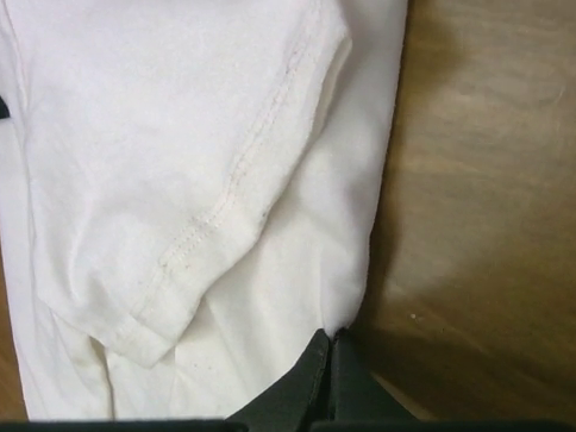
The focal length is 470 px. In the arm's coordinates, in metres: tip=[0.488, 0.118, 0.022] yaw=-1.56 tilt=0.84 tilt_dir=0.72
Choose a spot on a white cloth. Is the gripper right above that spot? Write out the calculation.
White cloth: pixel (188, 151)
Going straight down, the gripper lands at: (341, 335)
Offset right in the picture ≈ -0.052 m
Offset up in the picture ≈ 0.059 m
Picture right, in the arm's axes = (cos(yaw), sin(yaw)) = (cos(-1.56), sin(-1.56)) = (0.011, -1.000)
Picture up, in the arm's axes = (-sin(yaw), cos(yaw)) = (1.000, 0.011)
Move = offset right × picture right + offset up × picture up = -0.052 × (0.011, -1.000) + 0.059 × (1.000, 0.011) = (0.058, 0.053) m
Goal = tip + move = (0.488, 0.118) + (0.058, 0.053) = (0.546, 0.171) m
Length of the move = √(0.058² + 0.053²) = 0.079 m
Lined up (within 0.02 m)? 0.079 ≥ 0.02, so no
